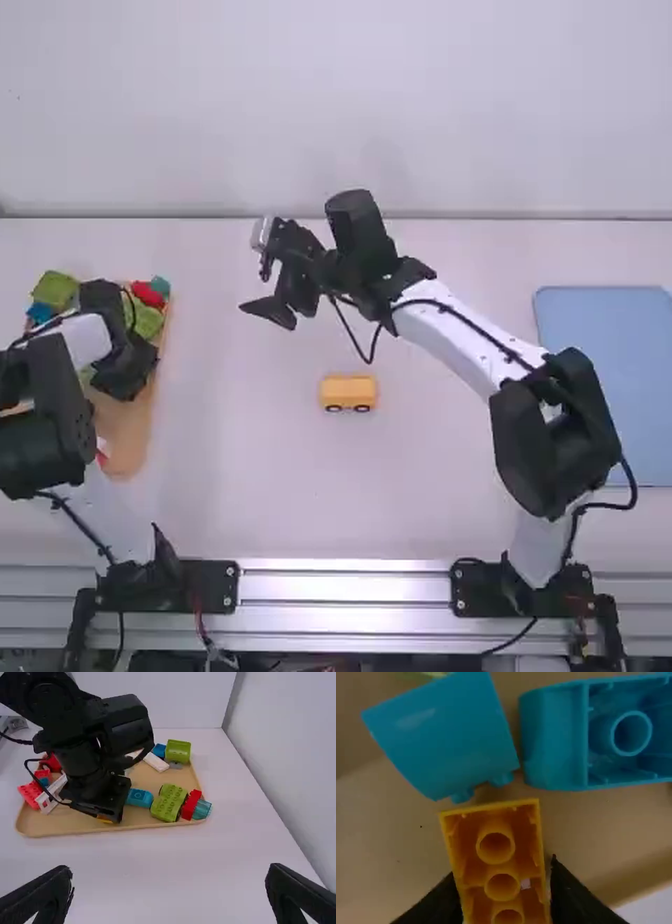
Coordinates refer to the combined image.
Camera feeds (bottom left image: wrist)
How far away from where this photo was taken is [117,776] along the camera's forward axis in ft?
1.155

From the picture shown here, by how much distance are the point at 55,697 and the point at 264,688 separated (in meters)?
0.538

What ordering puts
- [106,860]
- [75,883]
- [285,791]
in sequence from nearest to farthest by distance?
[75,883] < [106,860] < [285,791]

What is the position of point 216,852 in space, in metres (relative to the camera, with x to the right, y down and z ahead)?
(0.091, 0.100, 0.392)

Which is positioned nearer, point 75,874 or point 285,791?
point 75,874

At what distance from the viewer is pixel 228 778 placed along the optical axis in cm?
55.0

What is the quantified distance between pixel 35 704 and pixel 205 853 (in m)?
0.336

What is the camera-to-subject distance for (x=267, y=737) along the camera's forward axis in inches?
21.29

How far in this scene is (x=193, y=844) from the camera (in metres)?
0.400

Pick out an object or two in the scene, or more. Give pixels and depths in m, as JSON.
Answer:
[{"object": "red block", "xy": [192, 804], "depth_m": 0.424}, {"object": "green block", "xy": [169, 803], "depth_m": 0.436}]

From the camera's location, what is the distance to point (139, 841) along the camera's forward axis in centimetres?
39.3

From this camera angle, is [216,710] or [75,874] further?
[216,710]

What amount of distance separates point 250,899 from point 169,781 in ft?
0.996

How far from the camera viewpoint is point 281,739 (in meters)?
0.489

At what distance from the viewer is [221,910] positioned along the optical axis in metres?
0.323

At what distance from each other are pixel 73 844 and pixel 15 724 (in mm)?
466

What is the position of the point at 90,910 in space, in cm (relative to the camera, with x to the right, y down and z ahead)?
(-11.8, 16.5, 30.6)

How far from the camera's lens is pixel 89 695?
0.785ft
